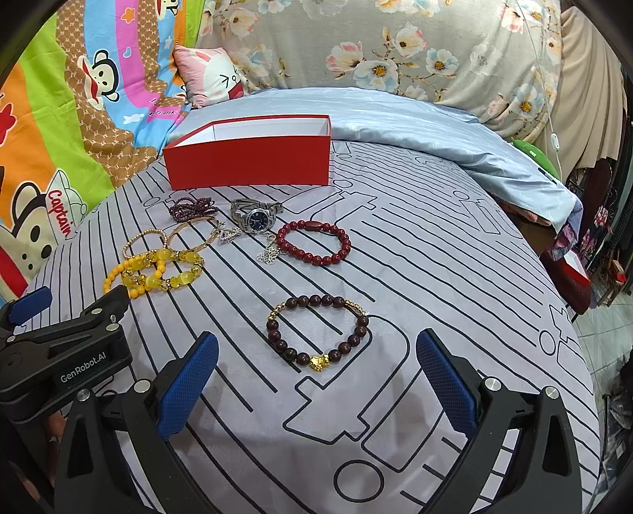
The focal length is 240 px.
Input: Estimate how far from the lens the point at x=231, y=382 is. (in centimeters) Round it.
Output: 12
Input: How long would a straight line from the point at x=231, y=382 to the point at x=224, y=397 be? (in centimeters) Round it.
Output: 1
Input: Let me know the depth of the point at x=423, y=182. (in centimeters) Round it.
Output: 32
